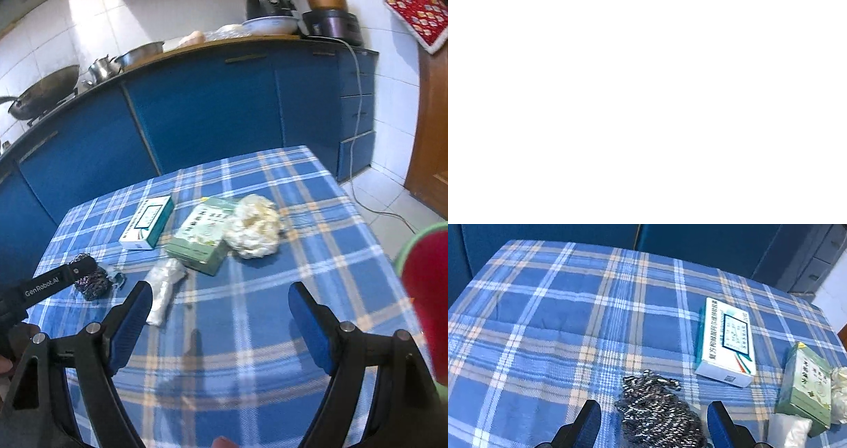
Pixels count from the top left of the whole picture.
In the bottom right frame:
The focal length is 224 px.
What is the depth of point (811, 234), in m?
0.644
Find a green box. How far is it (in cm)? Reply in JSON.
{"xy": [803, 385], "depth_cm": 17.0}
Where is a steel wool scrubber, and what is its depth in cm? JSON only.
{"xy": [661, 421], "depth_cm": 11.1}
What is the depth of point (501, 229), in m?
0.297
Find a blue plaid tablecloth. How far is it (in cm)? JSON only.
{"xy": [534, 335], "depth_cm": 16.8}
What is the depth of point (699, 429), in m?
0.116
